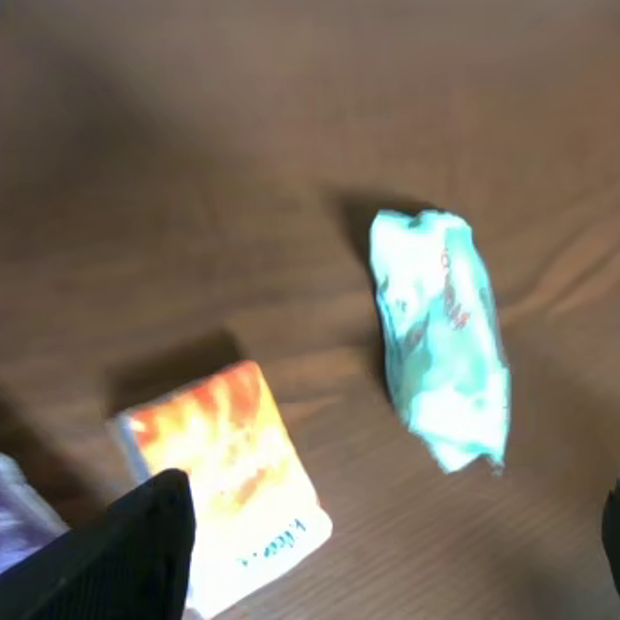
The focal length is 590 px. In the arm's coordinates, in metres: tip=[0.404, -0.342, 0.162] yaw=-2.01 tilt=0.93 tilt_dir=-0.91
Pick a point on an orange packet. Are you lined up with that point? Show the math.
Orange packet: pixel (206, 431)
Where the gripper would land, going straight down: (204, 501)
Offset right in the image ≈ -0.002 m
Offset up in the image ≈ 0.023 m
Image right, in the arm's axes = (cos(yaw), sin(yaw)) = (cos(-2.01), sin(-2.01)) = (-0.425, -0.905)
Image up, in the arm's axes = (-sin(yaw), cos(yaw)) = (0.905, -0.425)
Move = offset right · image right + offset up · image up = -0.002 · (-0.425, -0.905) + 0.023 · (0.905, -0.425) = (0.022, -0.008) m
New position = tip + move = (0.404, -0.342) + (0.022, -0.008) = (0.426, -0.350) m
Length of the move = √(0.022² + (-0.008)²) = 0.023 m
Lined up (within 0.02 m)? 0.023 ≥ 0.02, so no
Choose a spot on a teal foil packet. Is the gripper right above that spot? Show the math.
Teal foil packet: pixel (449, 375)
Where the gripper would land, going straight down: (204, 501)
Offset right in the image ≈ 0.096 m
Offset up in the image ≈ 0.053 m
Image right, in the arm's axes = (cos(yaw), sin(yaw)) = (cos(-2.01), sin(-2.01)) = (-0.425, -0.905)
Image up, in the arm's axes = (-sin(yaw), cos(yaw)) = (0.905, -0.425)
Move = offset right · image right + offset up · image up = 0.096 · (-0.425, -0.905) + 0.053 · (0.905, -0.425) = (0.007, -0.109) m
New position = tip + move = (0.404, -0.342) + (0.007, -0.109) = (0.411, -0.451) m
Length of the move = √(0.007² + (-0.109)²) = 0.109 m
Lined up (within 0.02 m)? 0.109 ≥ 0.02, so no
